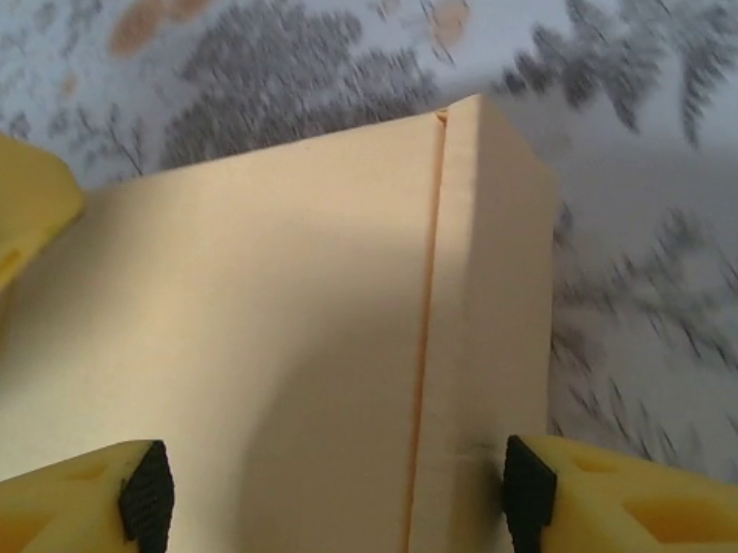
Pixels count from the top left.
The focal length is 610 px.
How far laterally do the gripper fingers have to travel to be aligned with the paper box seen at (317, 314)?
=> 3 mm left
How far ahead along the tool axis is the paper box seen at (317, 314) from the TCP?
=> about 24 mm
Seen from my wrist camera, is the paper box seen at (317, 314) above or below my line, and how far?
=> 13 mm up
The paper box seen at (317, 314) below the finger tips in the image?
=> no
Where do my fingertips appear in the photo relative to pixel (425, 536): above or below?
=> above
